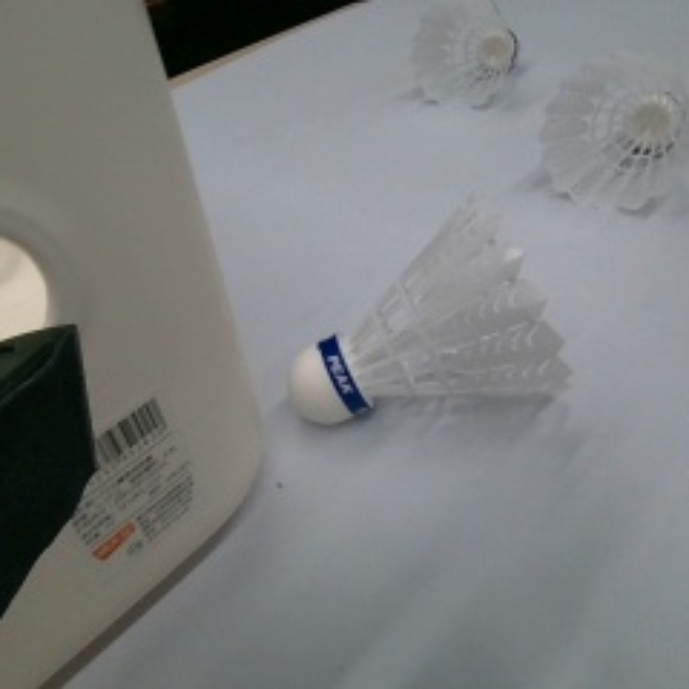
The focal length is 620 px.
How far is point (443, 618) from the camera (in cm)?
14.7
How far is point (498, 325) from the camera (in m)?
0.16
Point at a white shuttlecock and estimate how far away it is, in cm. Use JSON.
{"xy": [618, 136], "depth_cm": 27.8}
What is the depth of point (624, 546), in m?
0.15
